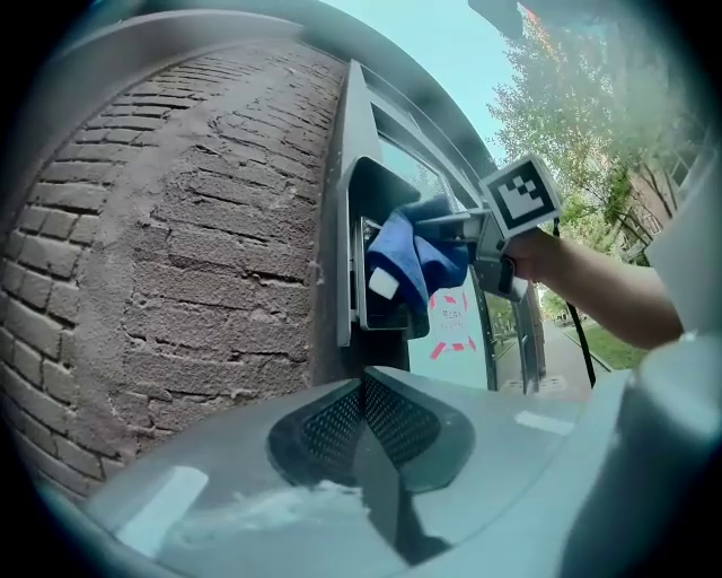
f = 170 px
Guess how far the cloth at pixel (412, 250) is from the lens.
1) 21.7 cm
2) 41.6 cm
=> 1
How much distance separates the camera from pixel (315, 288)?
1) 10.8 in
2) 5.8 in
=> 1
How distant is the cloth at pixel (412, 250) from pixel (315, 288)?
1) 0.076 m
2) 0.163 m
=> 2
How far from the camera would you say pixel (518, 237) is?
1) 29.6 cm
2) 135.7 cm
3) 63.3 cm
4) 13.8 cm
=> 4
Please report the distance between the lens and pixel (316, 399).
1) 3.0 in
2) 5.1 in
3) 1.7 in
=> 1
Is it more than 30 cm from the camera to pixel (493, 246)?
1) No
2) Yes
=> 1
